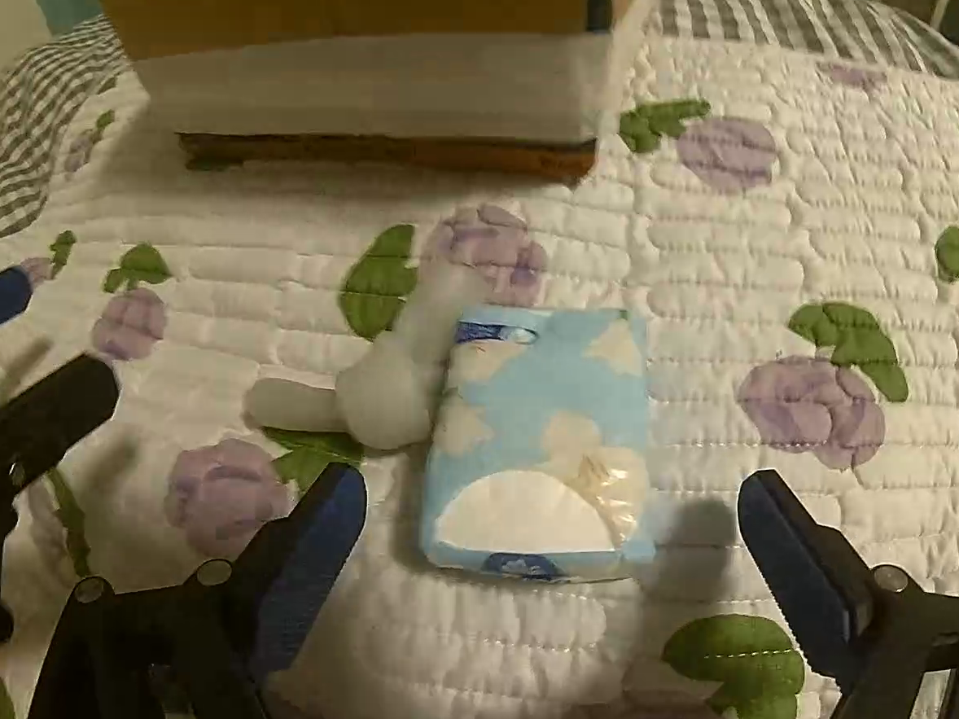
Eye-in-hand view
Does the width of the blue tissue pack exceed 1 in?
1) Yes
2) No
1)
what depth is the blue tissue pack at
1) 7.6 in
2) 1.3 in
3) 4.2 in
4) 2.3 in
3)
